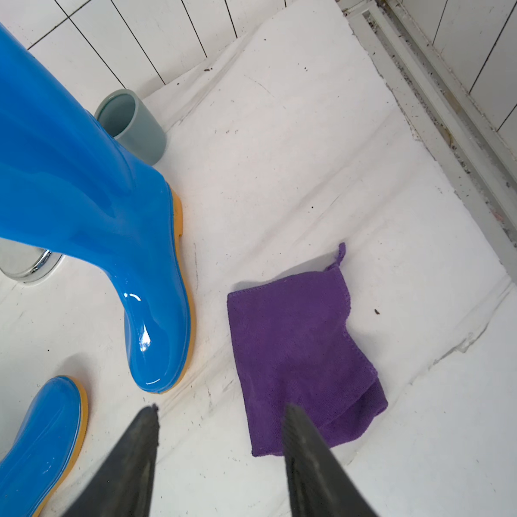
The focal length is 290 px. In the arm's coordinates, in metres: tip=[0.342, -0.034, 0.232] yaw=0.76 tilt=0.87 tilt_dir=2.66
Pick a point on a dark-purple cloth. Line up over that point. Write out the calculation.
Dark-purple cloth: at (300, 359)
Spot straight below the gripper: (294, 391)
Error right in the picture: about 0.008 m
Error up in the picture: about 0.024 m
Picture right, in the arm's axes = (cos(yaw), sin(yaw)) = (cos(0.76), sin(0.76)) = (0.725, 0.689)
Picture up, in the arm's axes = (-sin(yaw), cos(yaw)) = (-0.689, 0.725)
Move = error right * picture right + error up * picture up = 0.008 * (0.725, 0.689) + 0.024 * (-0.689, 0.725) = (-0.011, 0.023) m
New position = tip + move = (0.342, -0.034) + (-0.011, 0.023) = (0.331, -0.011) m
Length of the move = sqrt((-0.011)^2 + 0.023^2) = 0.025 m
Lined up before moving (within 0.02 m)? 0.025 >= 0.02, so no
